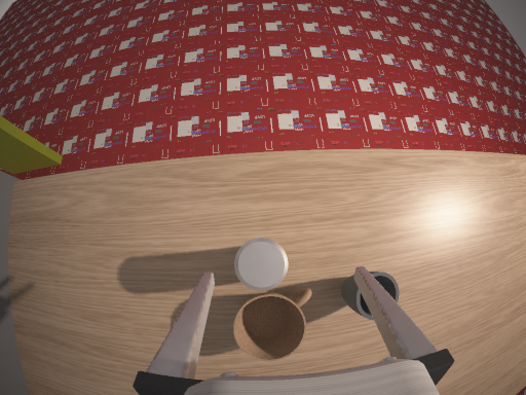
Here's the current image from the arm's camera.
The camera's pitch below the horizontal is 77°.
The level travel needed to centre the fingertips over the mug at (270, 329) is 8 cm.
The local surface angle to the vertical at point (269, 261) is 90°.
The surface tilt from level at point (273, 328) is 0°.
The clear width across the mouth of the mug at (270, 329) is 8 cm.
